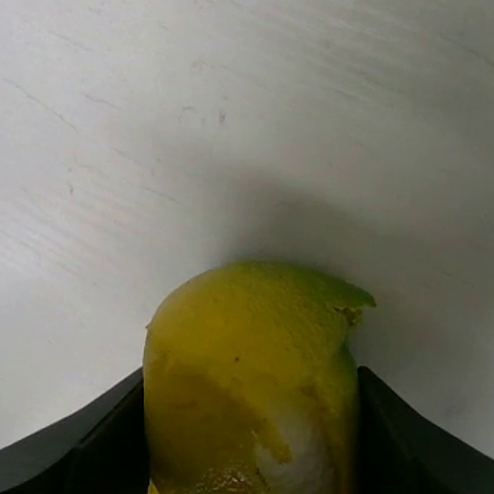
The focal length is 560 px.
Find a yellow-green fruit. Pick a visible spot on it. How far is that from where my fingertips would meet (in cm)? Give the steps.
Where the fingertips would meet: at (257, 373), depth ≈ 14.9 cm
Yellow-green fruit: at (252, 389), depth ≈ 11.0 cm
Ahead = object depth - fingertip depth = 11.0 - 14.9 = -3.9 cm
Right of the fingertips ≈ 0.1 cm
Down from the fingertips ≈ -0.1 cm
Straight-line distance = √(ahead² + right² + down²) = √((-3.9)² + 0.1² + (-0.1)²) = 3.9 cm
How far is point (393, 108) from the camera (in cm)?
10.9
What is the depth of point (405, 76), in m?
0.10
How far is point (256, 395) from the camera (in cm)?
10.9
